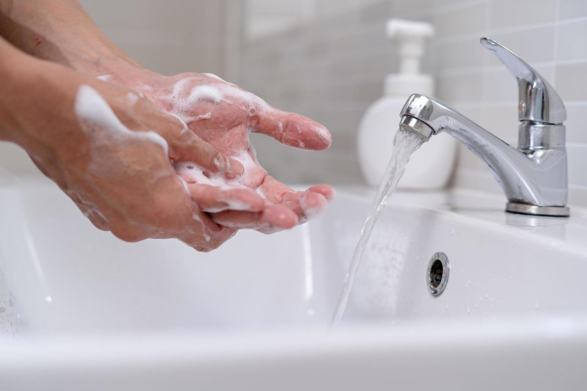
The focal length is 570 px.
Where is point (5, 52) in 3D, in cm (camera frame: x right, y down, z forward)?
(-20, -10, 40)

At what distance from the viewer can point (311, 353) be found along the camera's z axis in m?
0.26

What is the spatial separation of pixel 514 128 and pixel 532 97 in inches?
6.0

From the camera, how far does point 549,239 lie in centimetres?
49

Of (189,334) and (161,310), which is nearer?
(189,334)

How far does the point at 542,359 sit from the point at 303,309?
50 centimetres

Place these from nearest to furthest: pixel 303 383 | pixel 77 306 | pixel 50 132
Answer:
1. pixel 303 383
2. pixel 50 132
3. pixel 77 306

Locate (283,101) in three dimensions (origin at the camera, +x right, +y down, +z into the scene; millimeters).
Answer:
(-26, -245, 1471)

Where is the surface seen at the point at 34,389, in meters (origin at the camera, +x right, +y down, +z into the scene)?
(-0.11, 0.08, 0.24)

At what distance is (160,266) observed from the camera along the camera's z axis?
0.77 metres

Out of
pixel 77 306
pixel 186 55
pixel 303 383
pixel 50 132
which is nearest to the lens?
pixel 303 383

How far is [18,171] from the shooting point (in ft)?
4.67

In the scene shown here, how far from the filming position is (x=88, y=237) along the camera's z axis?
30.8 inches

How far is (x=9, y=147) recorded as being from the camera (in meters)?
1.43

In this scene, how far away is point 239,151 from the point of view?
1.97 ft

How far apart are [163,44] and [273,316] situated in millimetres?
1122

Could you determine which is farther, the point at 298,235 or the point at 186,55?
the point at 186,55

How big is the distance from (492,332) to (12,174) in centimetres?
104

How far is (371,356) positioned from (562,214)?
0.44 meters

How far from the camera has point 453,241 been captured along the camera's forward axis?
607 mm

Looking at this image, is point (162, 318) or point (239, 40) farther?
point (239, 40)

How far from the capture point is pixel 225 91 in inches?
23.7

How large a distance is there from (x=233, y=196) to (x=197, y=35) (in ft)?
4.47
